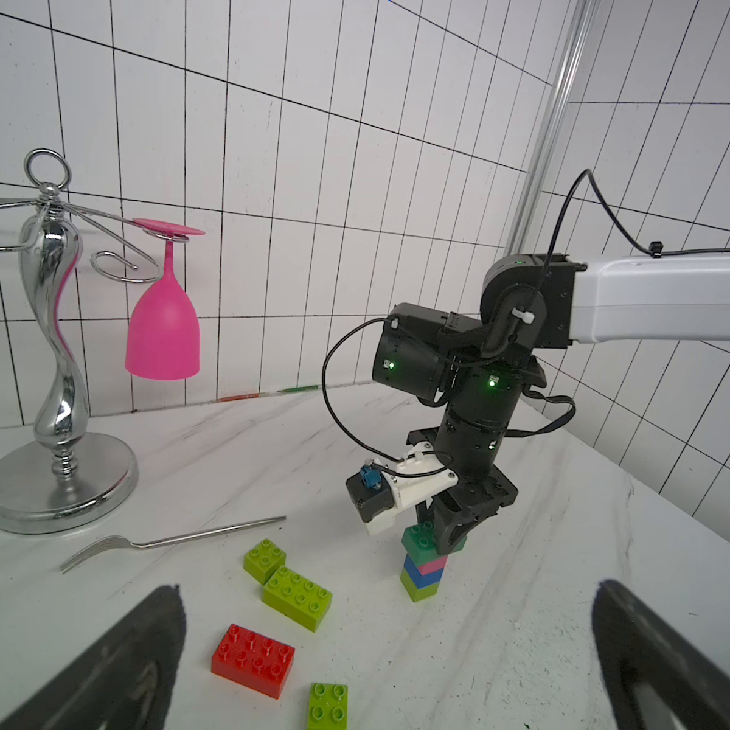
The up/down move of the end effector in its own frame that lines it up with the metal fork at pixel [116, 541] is 25.7 centimetres down.
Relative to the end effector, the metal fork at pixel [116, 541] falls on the left.
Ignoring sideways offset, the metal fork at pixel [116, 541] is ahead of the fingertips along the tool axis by 24.3 centimetres.
